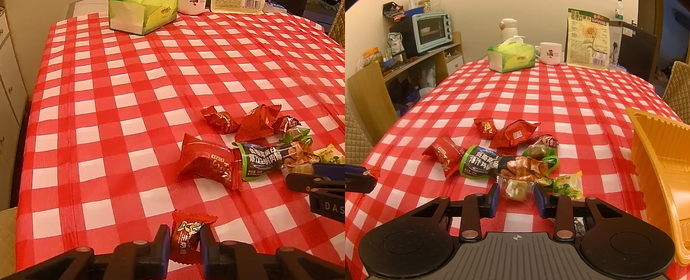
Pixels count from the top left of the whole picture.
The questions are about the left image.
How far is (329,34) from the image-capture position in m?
1.023

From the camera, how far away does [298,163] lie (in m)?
0.263

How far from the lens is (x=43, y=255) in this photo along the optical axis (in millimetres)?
196

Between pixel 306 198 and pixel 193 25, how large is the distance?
18.71 inches

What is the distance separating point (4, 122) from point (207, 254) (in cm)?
120.4

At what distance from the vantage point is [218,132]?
318 mm

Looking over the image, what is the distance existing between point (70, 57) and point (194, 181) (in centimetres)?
34.7

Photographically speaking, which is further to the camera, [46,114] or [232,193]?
[46,114]

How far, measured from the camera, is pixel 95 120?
1.071 feet

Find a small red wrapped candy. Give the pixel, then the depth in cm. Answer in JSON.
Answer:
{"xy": [188, 238], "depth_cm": 12.8}

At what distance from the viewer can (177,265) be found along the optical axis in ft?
0.663

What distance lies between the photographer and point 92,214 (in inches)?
9.07

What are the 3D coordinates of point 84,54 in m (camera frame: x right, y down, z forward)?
(-0.166, -0.163, 0.458)

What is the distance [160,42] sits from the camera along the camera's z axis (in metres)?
0.494

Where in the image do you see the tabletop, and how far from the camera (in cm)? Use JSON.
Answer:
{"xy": [109, 142], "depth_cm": 30.0}

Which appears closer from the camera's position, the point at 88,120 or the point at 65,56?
the point at 88,120

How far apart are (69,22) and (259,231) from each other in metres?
0.630

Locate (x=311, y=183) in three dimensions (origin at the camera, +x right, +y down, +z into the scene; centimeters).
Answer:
(13.0, 3.8, 21.8)

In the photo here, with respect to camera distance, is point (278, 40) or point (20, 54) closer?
point (278, 40)
